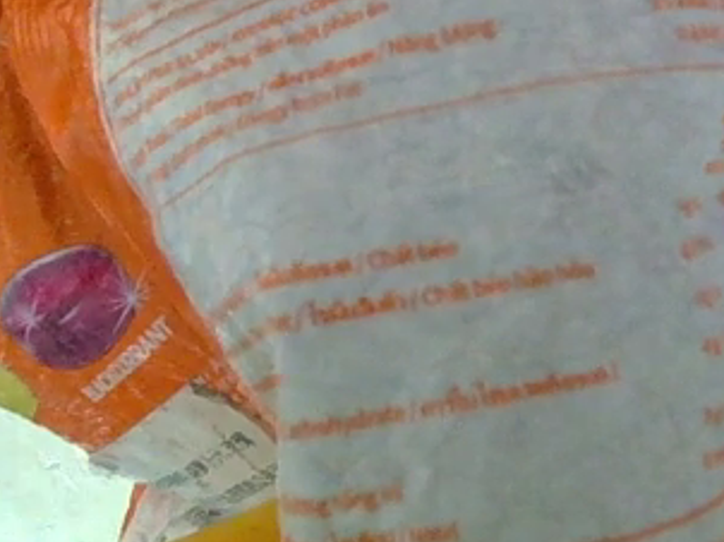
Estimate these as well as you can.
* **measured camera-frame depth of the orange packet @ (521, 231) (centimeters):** 5.3
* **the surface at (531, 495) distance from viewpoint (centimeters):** 5.3
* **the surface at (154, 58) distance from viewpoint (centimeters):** 6.5
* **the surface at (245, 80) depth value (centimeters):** 6.0
